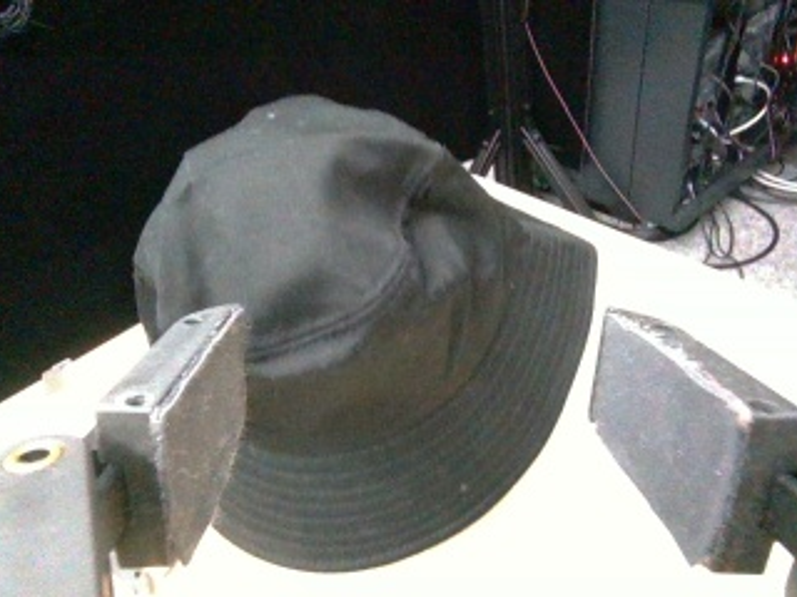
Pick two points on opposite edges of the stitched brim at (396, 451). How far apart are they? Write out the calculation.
Real span ≈ 23.2 cm
Opposite edges: (262, 557), (591, 298)
Span in the image = √((591 − 262)² + (557 − 298)²) = 419 px
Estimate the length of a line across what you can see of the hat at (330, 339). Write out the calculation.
Real span ≈ 22.8 cm
Opposite edges: (151, 220), (524, 468)
Span in the image = √((524 − 151)² + (468 − 220)²) = 448 px
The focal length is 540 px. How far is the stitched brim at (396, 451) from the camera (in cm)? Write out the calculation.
Depth = focal length × real span ÷ span in the image = 540 × 23.2 ÷ 419 = 29.9 cm
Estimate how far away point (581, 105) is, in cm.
137.8
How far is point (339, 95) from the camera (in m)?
1.253
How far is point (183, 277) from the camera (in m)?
0.226
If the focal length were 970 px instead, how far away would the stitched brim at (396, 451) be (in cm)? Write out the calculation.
Depth = focal length × real span ÷ span in the image = 970 × 23.2 ÷ 419 = 53.7 cm
